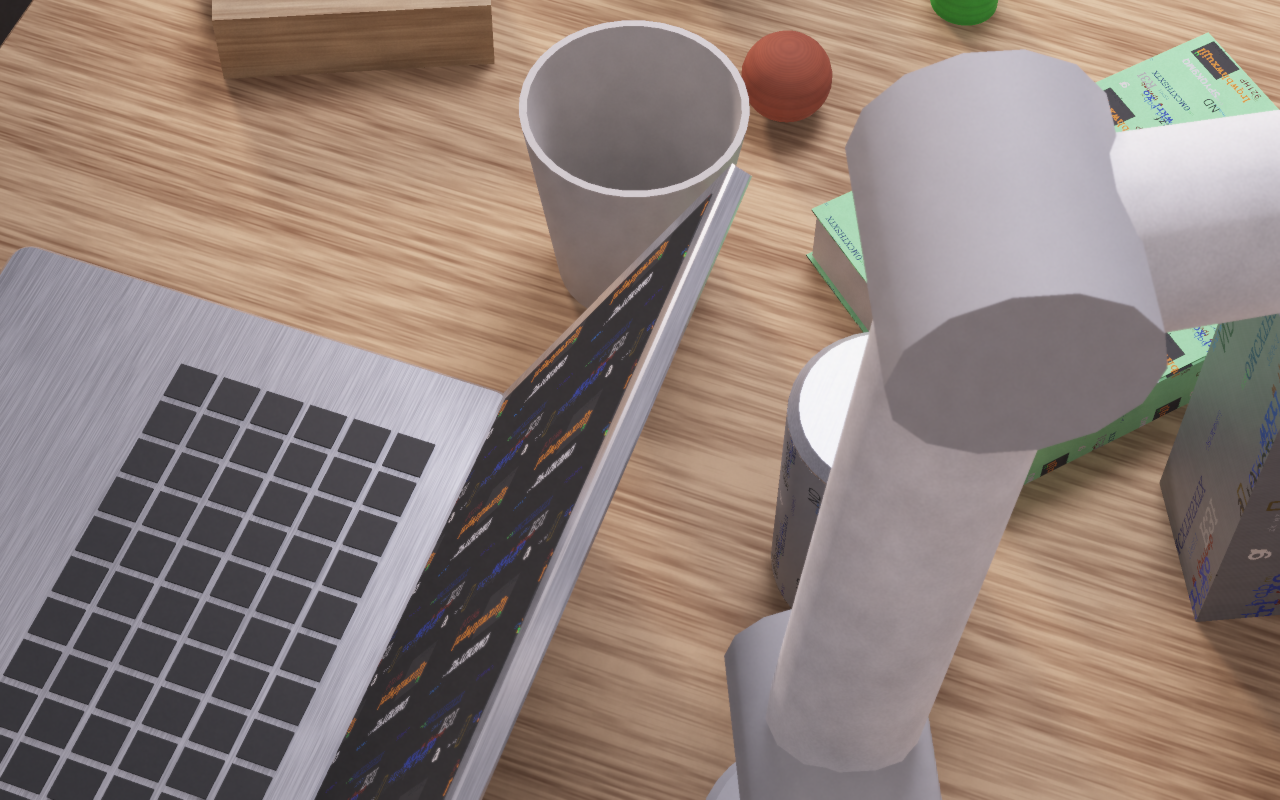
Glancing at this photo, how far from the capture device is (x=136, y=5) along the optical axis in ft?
3.546

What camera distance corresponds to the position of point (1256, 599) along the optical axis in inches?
35.41

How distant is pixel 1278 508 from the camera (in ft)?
2.761

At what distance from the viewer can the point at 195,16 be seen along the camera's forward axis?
1078mm

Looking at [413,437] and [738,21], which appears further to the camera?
[738,21]

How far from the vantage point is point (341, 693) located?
34.55 inches

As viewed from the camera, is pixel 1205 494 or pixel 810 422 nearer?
pixel 810 422

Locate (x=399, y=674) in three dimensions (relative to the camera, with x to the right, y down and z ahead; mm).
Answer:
(-84, 96, 826)

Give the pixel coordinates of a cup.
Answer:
(626,138)

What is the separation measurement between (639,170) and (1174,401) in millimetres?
241

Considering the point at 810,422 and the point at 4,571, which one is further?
the point at 4,571

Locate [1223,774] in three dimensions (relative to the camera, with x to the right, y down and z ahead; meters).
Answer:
(0.216, 0.138, 0.876)

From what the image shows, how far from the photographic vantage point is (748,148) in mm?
1038

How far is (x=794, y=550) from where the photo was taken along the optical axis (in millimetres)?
874

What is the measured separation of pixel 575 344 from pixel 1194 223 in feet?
1.192

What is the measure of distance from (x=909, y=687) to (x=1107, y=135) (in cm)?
19.8

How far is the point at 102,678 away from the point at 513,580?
0.715 feet

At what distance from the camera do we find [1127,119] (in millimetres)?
1007
